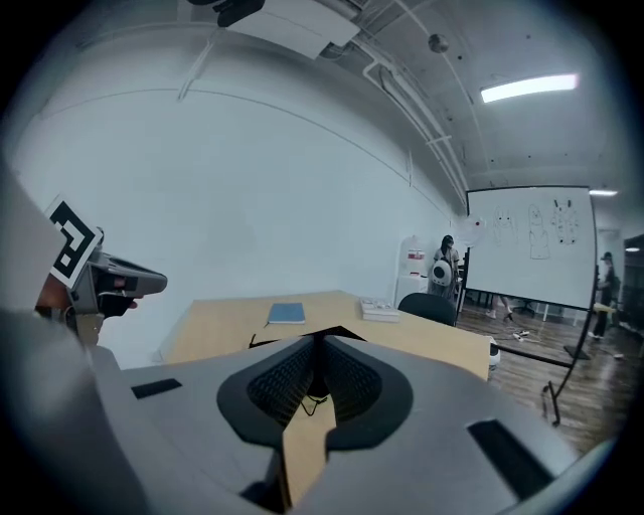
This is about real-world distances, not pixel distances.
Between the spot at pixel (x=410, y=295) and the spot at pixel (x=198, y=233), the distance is 144.8 cm.
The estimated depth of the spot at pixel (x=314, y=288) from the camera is 105.6 cm.
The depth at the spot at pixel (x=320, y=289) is 108.7 cm.
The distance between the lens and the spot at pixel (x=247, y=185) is 75.7 cm.
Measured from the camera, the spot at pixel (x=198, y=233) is 65.5 cm away.
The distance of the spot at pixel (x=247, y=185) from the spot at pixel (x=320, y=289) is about 82.4 cm.
